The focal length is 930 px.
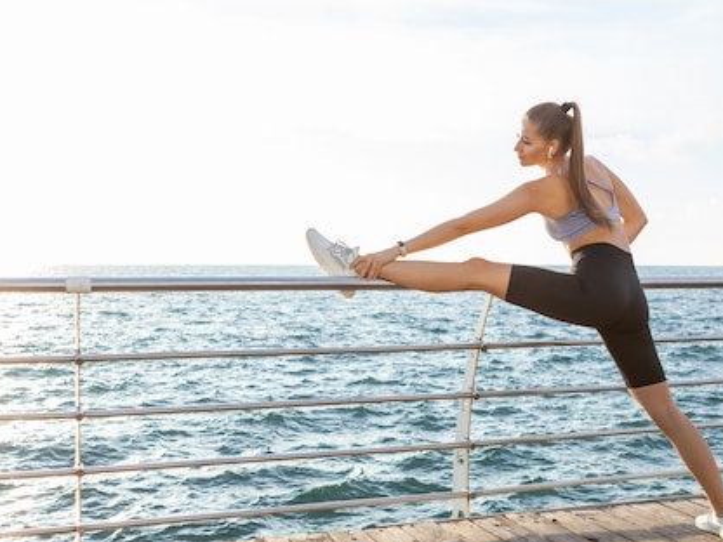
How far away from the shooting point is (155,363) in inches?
955

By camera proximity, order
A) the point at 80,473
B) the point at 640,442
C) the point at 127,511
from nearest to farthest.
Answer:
the point at 80,473, the point at 127,511, the point at 640,442

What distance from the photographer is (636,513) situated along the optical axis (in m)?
3.94

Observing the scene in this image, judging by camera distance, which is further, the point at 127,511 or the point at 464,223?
the point at 127,511

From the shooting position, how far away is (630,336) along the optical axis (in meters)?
3.49

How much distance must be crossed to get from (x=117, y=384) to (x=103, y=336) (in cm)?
1454

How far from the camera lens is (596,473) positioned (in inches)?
444

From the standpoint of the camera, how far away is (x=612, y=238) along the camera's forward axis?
3.44 metres

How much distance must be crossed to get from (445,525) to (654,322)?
132 ft

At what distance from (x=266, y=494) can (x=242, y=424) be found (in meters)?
4.68

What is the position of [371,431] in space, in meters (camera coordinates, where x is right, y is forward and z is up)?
(0.14, 13.67, -2.37)

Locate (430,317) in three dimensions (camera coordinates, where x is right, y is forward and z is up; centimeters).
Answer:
(345, 4708, -233)

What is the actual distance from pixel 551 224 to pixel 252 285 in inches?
44.4

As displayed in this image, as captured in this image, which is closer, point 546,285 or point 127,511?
point 546,285

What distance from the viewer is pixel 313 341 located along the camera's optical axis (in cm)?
2824

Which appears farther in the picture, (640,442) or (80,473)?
(640,442)

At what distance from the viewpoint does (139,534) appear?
363 inches

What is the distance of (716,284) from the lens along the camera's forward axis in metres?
3.90

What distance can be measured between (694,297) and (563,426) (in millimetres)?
69249

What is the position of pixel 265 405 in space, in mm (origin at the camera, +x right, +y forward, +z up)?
(-359, 3434, -502)

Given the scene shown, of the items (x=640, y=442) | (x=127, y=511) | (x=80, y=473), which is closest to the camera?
(x=80, y=473)

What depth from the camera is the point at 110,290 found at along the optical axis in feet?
10.1

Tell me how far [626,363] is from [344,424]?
433 inches
